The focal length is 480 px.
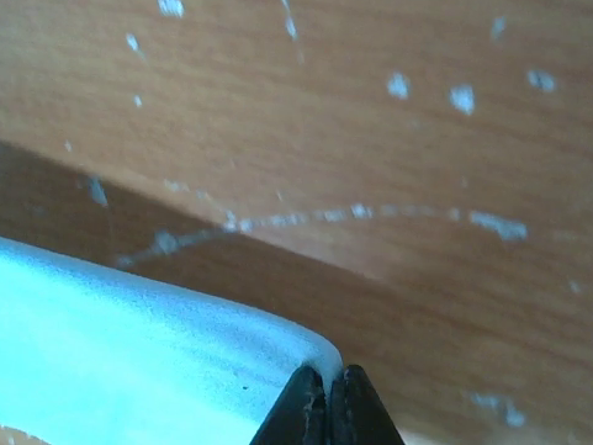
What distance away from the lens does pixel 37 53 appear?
117 millimetres

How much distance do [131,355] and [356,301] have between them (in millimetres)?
53

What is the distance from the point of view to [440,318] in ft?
0.314

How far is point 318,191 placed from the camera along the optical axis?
10.0cm

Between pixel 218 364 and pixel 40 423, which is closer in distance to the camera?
pixel 218 364

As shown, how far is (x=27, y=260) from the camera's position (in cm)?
11.3

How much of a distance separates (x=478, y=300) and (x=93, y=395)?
0.306ft

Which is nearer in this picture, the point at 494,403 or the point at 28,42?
the point at 494,403

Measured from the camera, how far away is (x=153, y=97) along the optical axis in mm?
109

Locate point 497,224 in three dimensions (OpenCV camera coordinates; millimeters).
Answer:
(38, 0, 89)

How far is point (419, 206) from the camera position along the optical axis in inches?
3.68

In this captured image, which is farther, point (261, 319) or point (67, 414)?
point (67, 414)

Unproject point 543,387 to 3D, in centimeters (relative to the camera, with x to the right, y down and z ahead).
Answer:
(4.8, 3.2, 9.1)

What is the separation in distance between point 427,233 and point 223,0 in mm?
63

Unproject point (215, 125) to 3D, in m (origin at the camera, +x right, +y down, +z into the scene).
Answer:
(-0.017, -0.021, 0.105)

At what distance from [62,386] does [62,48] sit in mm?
82

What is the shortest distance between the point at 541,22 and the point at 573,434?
0.256 ft

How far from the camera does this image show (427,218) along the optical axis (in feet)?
0.307

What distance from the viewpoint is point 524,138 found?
0.085 meters

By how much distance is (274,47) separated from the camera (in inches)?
3.85

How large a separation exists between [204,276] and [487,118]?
0.227ft
